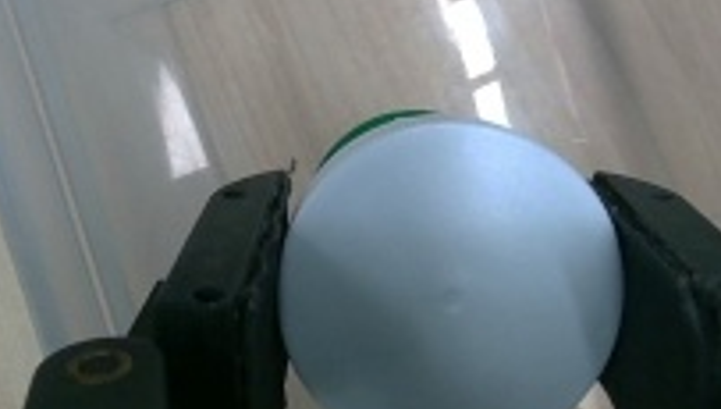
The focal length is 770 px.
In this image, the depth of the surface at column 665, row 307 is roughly 0.077 m.
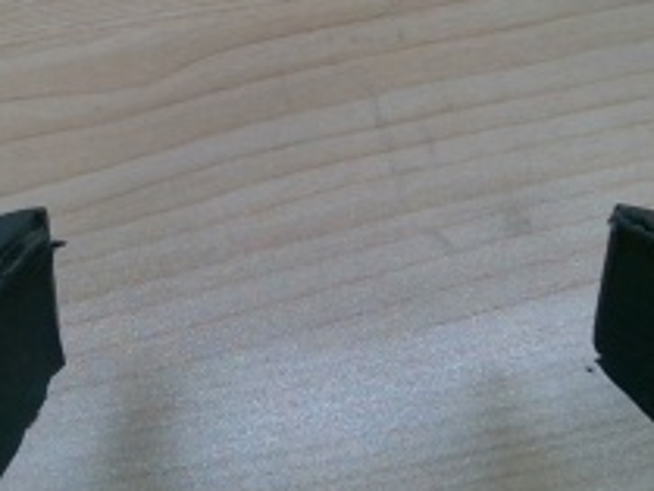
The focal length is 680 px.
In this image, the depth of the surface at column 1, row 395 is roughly 0.078 m.
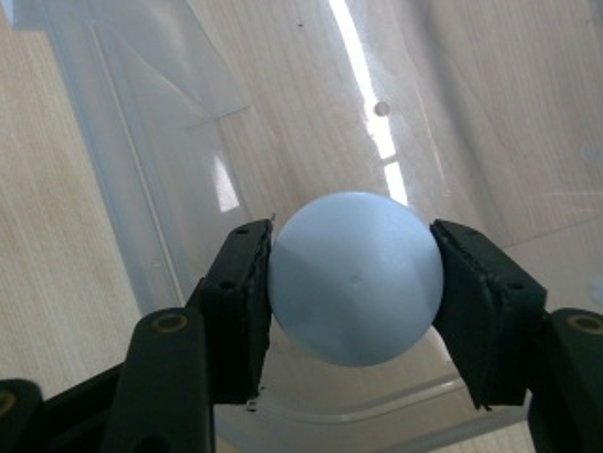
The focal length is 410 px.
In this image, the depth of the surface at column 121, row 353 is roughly 0.182 m.
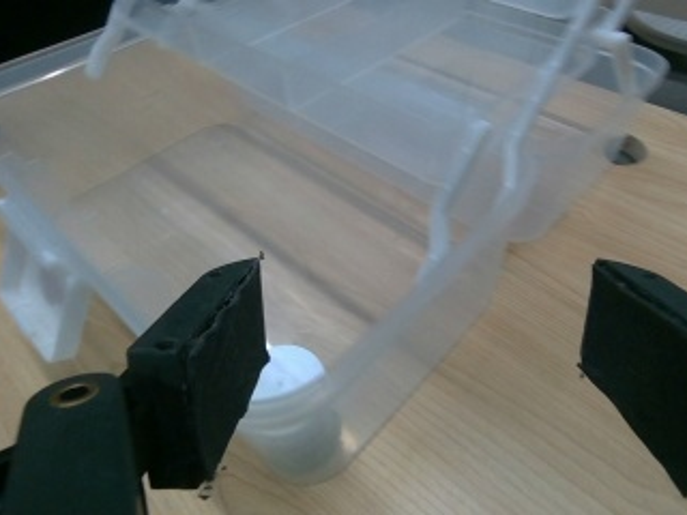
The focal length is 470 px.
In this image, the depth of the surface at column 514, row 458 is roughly 0.227 m.
